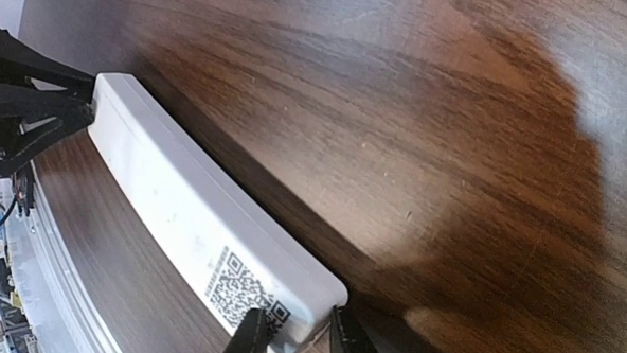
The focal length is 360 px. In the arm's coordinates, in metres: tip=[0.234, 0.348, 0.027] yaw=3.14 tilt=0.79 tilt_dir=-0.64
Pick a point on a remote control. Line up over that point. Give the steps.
Remote control: at (182, 197)
Spot straight below the gripper: (299, 323)
Offset right in the picture ≈ -0.039 m
Offset up in the picture ≈ 0.035 m
Picture right, in the arm's axes = (cos(yaw), sin(yaw)) = (cos(3.14), sin(3.14)) = (-1.000, 0.002)
Picture up, in the arm's axes = (-sin(yaw), cos(yaw)) = (-0.002, -1.000)
Move = offset right × picture right + offset up × picture up = -0.039 × (-1.000, 0.002) + 0.035 × (-0.002, -1.000) = (0.039, -0.035) m
New position = tip + move = (0.234, 0.348) + (0.039, -0.035) = (0.273, 0.313) m
Distance to move = √(0.039² + (-0.035)²) = 0.052 m
Already lined up (within 0.02 m)? 0.052 ≥ 0.02, so no
